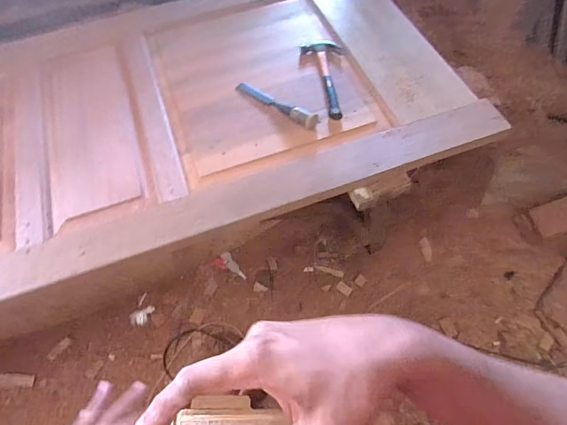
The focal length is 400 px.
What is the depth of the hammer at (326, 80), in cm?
101.4
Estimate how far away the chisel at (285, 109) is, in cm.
97.9
